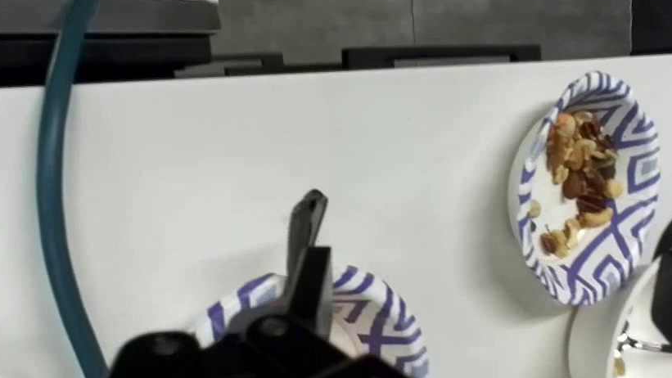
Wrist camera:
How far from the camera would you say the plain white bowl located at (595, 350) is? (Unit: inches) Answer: 15.1
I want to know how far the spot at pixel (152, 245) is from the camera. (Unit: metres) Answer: 0.259
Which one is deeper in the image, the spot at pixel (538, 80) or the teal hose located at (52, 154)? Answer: spot at pixel (538, 80)
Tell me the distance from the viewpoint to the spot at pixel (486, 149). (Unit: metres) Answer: 0.363
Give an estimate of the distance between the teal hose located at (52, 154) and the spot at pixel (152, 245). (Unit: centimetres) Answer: 5.6
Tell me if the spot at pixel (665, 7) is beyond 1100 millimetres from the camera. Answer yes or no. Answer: Yes
